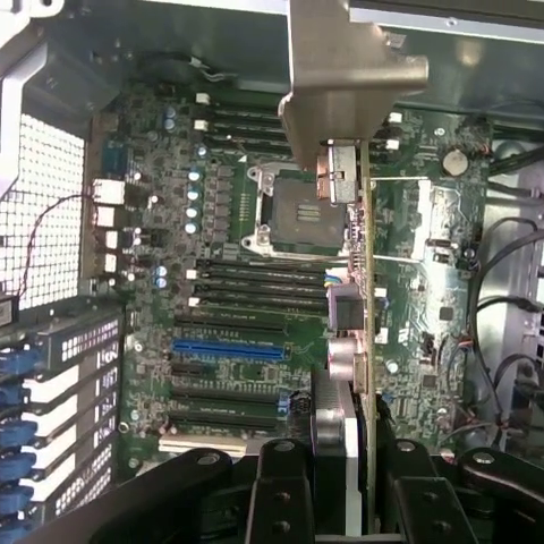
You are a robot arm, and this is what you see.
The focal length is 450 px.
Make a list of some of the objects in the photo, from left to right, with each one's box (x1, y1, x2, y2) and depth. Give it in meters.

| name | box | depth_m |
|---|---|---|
| black memory slot | [27, 360, 118, 416] | 0.258 |
| black memory slot | [32, 406, 117, 481] | 0.316 |
| black memory slot | [168, 410, 277, 431] | 0.366 |
| black memory slot | [170, 385, 279, 406] | 0.368 |
| blue expansion slot | [172, 339, 286, 360] | 0.361 |
| black memory slot | [173, 315, 287, 334] | 0.362 |
| black memory slot | [195, 281, 326, 300] | 0.362 |
| black memory slot | [197, 260, 325, 283] | 0.362 |
| black memory slot | [198, 290, 328, 309] | 0.362 |
| black memory slot | [201, 270, 322, 288] | 0.361 |
| black memory slot | [201, 296, 326, 317] | 0.354 |
| black memory slot | [210, 127, 288, 145] | 0.349 |
| black memory slot | [212, 111, 282, 130] | 0.347 |
| cpu socket | [241, 163, 346, 260] | 0.357 |
| black cable | [477, 296, 543, 313] | 0.380 |

